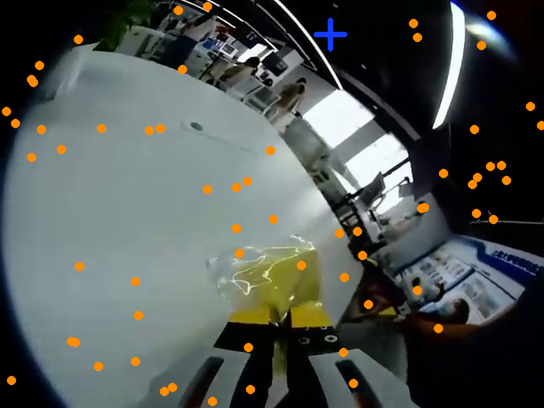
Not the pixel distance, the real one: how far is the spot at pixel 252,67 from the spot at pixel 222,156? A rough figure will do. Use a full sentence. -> Between the spot at pixel 252,67 and the spot at pixel 222,156, the distance is 2.2 meters.
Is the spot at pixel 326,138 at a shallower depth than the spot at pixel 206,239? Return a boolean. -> false
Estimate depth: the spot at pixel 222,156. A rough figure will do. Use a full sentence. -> Measured from the camera, the spot at pixel 222,156 is 0.4 meters away.
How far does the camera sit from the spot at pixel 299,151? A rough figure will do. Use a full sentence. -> The spot at pixel 299,151 has a depth from the camera of 1.4 meters.
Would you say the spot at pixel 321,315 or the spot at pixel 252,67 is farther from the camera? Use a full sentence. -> Comparing the spot at pixel 321,315 with the spot at pixel 252,67, the object at greater depth is the spot at pixel 252,67.
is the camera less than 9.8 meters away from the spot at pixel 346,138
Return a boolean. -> true
